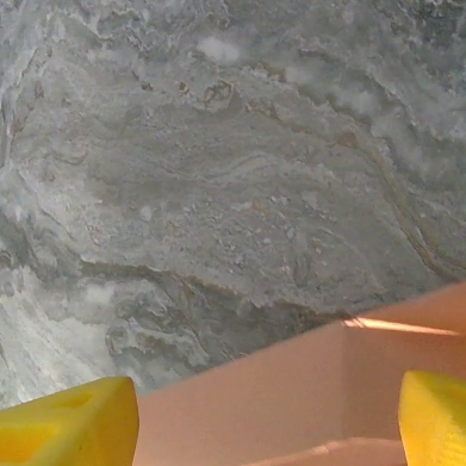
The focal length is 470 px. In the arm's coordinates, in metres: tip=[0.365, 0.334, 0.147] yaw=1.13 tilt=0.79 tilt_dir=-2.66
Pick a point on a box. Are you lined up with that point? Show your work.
Box: at (346, 387)
Where the gripper would land, going straight down: (380, 343)
Offset right in the image ≈ -0.004 m
Offset up in the image ≈ -0.011 m
Image right, in the arm's axes = (cos(yaw), sin(yaw)) = (cos(1.13), sin(1.13)) = (0.427, 0.904)
Image up, in the arm's axes = (-sin(yaw), cos(yaw)) = (-0.904, 0.427)
Move = offset right × image right + offset up × image up = -0.004 × (0.427, 0.904) + (-0.011) × (-0.904, 0.427) = (0.008, -0.008) m
Goal = tip + move = (0.365, 0.334) + (0.008, -0.008) = (0.373, 0.326) m
Length of the move = √(0.008² + (-0.008)²) = 0.011 m
Lined up (within 0.02 m)? 0.011 < 0.02, so yes
